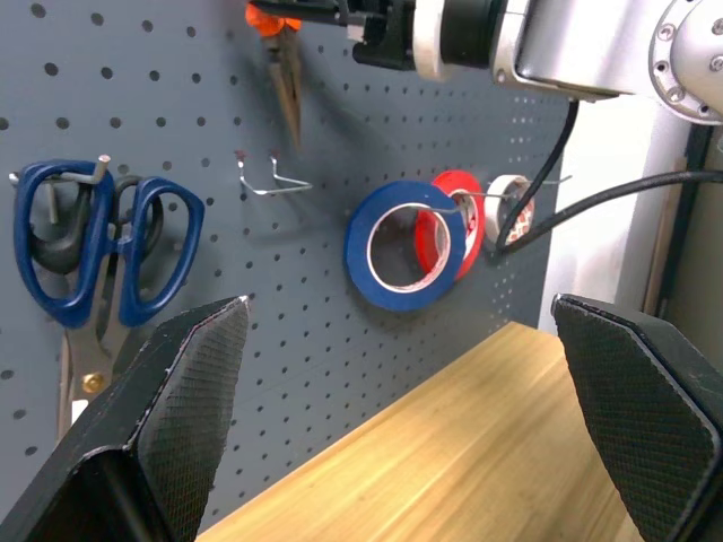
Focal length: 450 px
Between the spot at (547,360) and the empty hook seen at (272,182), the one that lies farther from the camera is the spot at (547,360).
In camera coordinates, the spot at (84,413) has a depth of 6.4 centimeters.
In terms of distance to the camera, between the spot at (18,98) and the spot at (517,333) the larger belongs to the spot at (517,333).
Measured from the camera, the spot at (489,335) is 63.7 centimeters away.
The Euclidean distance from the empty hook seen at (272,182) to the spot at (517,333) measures 46.7 centimeters.
